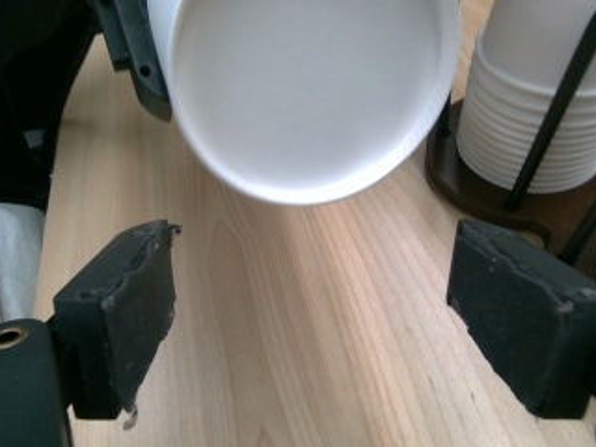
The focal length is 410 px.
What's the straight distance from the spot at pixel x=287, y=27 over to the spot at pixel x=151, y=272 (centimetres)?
Approximately 5.3 cm.
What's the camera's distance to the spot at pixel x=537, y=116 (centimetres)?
Approximately 18.3 cm.
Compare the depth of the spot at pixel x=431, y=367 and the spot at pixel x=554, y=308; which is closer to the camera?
The spot at pixel x=554, y=308.
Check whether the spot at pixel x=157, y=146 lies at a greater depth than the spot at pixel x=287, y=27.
Yes.
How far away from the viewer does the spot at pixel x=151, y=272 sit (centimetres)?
Approximately 8.1 cm.
